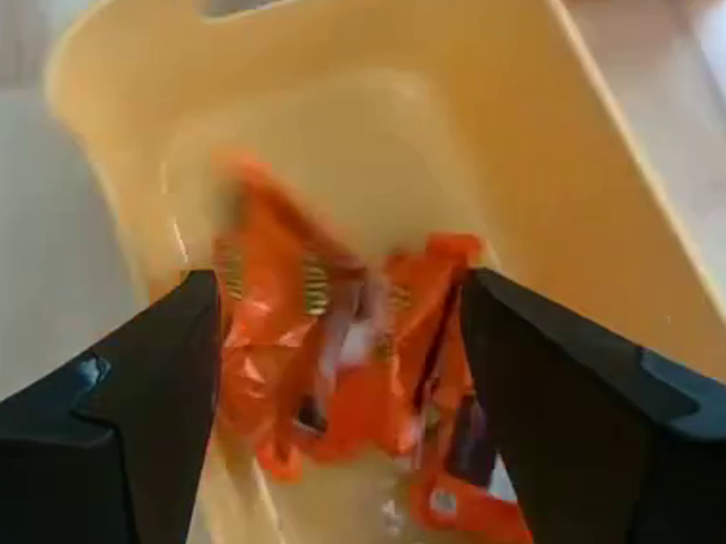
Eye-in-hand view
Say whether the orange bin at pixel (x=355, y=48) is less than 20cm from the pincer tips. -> Yep
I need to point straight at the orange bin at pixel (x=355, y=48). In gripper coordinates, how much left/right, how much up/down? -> Right: 1.0cm, up: 2.6cm
